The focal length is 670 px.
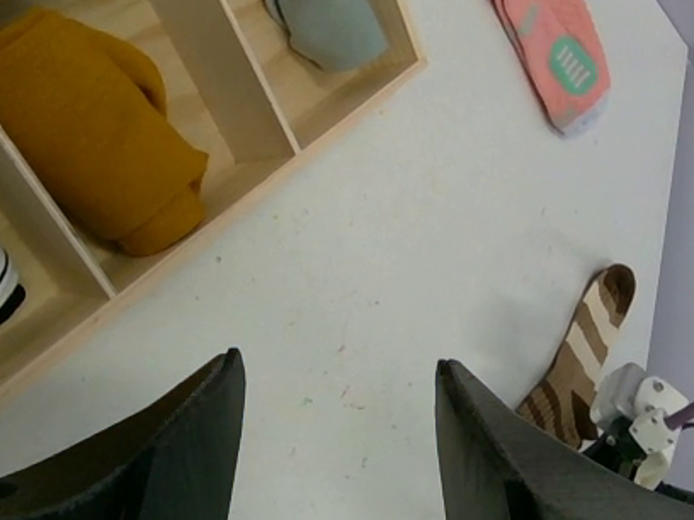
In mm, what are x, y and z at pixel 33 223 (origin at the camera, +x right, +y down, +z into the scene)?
(-117, -14, 252)

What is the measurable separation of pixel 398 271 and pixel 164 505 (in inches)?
14.08

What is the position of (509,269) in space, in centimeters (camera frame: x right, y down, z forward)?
(13.2, 0.8, 53.8)

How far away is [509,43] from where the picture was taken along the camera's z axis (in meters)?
0.526

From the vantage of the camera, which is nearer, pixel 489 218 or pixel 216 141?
pixel 216 141

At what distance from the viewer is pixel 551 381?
576 millimetres

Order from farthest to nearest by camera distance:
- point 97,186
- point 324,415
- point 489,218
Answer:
point 489,218 → point 324,415 → point 97,186

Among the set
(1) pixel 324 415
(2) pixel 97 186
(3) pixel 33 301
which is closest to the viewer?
(2) pixel 97 186

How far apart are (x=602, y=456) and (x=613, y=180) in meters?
0.334

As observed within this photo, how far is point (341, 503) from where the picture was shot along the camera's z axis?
1.338 feet

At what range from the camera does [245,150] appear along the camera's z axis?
0.331 m

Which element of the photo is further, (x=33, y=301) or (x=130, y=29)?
(x=130, y=29)

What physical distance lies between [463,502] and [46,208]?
187 mm

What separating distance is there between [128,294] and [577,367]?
18.63 inches

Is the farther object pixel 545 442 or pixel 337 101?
pixel 337 101

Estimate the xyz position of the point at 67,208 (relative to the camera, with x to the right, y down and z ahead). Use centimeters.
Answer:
(-10.8, -2.0, 26.0)

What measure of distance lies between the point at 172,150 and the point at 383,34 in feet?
0.485

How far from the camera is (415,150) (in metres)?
0.449

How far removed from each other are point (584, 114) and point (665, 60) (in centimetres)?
27.6

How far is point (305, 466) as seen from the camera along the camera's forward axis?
1.268 ft

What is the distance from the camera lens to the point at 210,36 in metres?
0.298

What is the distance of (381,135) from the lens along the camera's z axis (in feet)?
1.396

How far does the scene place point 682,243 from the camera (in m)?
0.801
